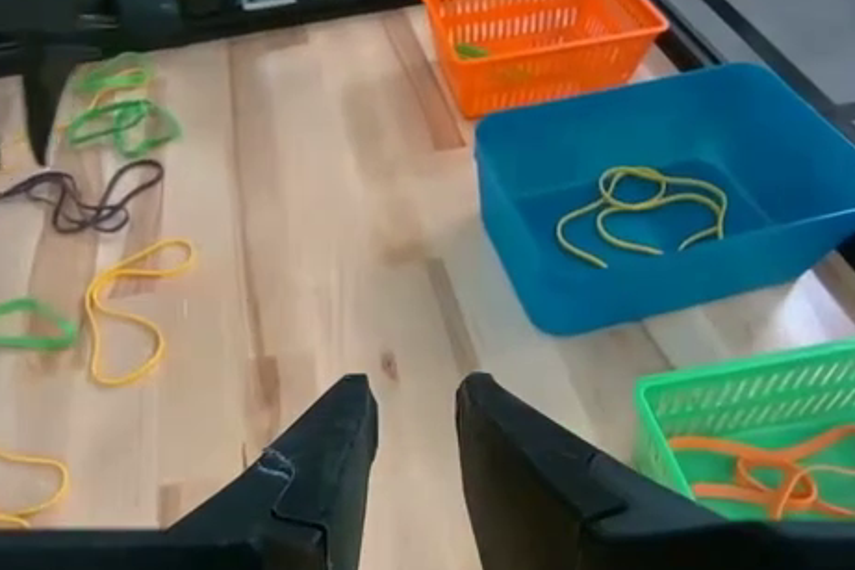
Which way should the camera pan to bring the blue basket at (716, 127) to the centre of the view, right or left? Right.
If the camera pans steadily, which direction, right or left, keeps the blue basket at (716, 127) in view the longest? Right.
